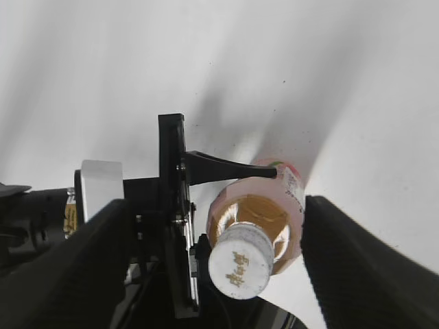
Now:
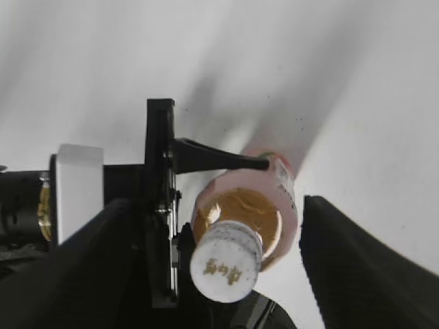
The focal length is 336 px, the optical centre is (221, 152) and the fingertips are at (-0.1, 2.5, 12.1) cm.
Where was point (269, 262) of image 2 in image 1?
[282, 265]
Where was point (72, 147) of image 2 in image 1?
[93, 163]
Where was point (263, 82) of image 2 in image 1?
[270, 97]
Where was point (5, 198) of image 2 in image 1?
[32, 215]
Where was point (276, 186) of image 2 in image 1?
[284, 192]
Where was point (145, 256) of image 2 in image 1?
[166, 266]
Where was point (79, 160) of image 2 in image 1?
[102, 175]
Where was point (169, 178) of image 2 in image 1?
[183, 190]
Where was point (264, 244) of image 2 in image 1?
[275, 247]
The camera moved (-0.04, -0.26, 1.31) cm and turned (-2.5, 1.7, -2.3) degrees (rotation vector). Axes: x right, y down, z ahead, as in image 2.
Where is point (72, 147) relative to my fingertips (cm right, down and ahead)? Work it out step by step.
Same point in image 1: (93, 163)
Lens distortion: small
Without the rotation = (93, 163) rotated by (2.5, -1.7, 2.3) degrees = (81, 143)
Parallax in x = 81 - 72 = 9 px, too small to triangulate
Depth ≈ 17.2 cm
Right of the camera = (x - centre x) · depth / focal length = (72 - 221) · 17.2 / 336 = -7.6 cm
Down from the camera = (y - centre y) · depth / focal length = (147 - 152) · 17.2 / 336 = -0.3 cm
From the fingertips = (right, down, depth) - fingertips = (-7.6, -0.3, 17.2) - (-0.1, 2.5, 12.1) = (-7.5, -2.8, 5.1) cm
Would closing now pinch that exact spot? no
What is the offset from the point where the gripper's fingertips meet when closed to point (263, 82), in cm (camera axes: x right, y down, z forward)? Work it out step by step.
Same point in image 1: (270, 97)
Lens distortion: small
Without the rotation = (270, 97) rotated by (2.5, -1.7, 2.3) degrees = (263, 84)
Parallax in y = 84 - 82 = 2 px, too small to triangulate
Depth ≈ 34.5 cm
Right of the camera = (x - centre x) · depth / focal length = (263 - 221) · 34.5 / 336 = 4.3 cm
Down from the camera = (y - centre y) · depth / focal length = (82 - 152) · 34.5 / 336 = -7.2 cm
From the fingertips = (right, down, depth) - fingertips = (4.3, -7.2, 34.5) - (-0.1, 2.5, 12.1) = (4.4, -9.7, 22.4) cm
Would closing now pinch that exact spot? no
